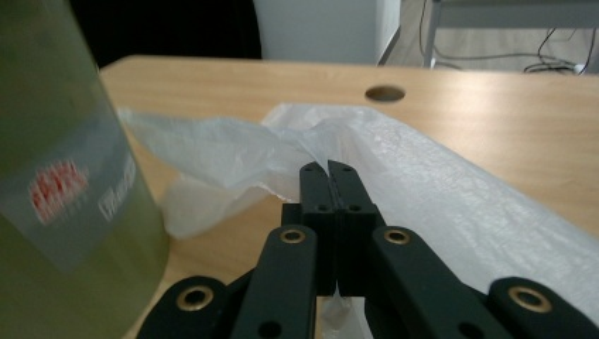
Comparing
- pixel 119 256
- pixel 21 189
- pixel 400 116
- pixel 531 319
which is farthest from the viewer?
pixel 400 116

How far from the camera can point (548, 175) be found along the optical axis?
0.248 metres

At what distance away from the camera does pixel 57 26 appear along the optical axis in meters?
0.133

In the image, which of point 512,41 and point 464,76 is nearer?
point 464,76

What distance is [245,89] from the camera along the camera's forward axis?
0.444 meters

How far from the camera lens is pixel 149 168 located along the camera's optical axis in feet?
1.059

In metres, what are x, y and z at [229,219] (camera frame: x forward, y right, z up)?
(0.254, -0.057, -0.042)

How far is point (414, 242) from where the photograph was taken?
6.8 cm

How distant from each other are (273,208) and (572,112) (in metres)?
0.319

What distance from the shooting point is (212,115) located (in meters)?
0.397

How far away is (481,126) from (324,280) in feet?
0.978

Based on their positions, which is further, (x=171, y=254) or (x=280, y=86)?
(x=280, y=86)

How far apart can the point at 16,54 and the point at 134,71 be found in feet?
1.691

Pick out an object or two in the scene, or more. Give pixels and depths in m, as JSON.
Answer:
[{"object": "bag", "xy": [368, 151], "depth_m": 0.269}]

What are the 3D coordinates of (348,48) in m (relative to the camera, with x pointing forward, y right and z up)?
(1.753, 0.283, 0.688)

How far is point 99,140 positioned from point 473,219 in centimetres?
23.9

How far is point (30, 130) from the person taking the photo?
0.404 ft

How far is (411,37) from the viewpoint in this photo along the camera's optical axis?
221.9cm
